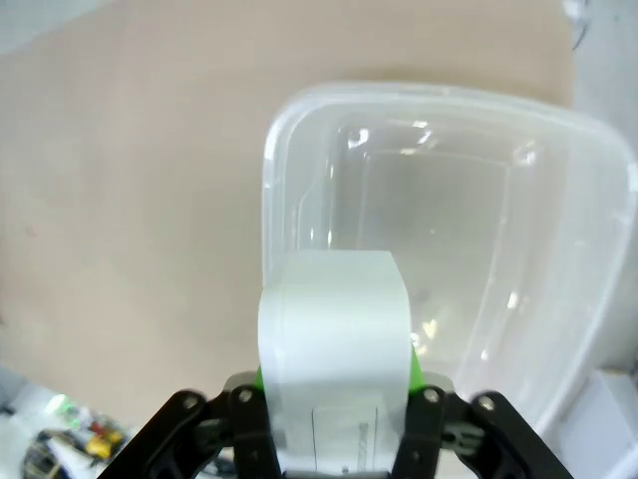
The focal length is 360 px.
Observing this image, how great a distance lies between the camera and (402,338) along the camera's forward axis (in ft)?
0.32

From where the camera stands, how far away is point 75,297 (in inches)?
15.59

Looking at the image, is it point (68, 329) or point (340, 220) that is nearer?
point (340, 220)

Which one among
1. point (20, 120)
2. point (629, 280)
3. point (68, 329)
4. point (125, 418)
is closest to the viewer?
point (629, 280)

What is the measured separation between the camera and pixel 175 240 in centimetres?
32.9

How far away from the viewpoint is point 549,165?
241 mm

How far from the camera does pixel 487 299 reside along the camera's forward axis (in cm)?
29.6

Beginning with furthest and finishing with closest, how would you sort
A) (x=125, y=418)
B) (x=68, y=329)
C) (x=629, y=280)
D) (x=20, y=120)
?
1. (x=125, y=418)
2. (x=68, y=329)
3. (x=20, y=120)
4. (x=629, y=280)

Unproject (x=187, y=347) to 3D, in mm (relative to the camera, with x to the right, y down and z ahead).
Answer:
(-152, 116, 386)

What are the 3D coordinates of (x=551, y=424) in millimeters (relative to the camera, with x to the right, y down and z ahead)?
(296, 227, 354)

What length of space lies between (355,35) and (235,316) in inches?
10.92

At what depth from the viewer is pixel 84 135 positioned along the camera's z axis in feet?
0.98

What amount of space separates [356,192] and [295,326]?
196mm

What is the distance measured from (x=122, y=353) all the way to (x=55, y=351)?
184 mm

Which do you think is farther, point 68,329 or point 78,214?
point 68,329

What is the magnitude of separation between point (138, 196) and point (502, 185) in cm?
32.4

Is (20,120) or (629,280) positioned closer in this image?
(629,280)

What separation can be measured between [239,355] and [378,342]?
31.0 centimetres

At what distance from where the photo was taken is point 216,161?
289mm

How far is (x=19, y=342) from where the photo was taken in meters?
0.50

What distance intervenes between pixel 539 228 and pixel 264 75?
25.3 cm

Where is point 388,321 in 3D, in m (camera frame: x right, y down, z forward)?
(0.019, 0.021, 0.098)

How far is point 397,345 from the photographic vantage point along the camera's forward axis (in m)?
0.10
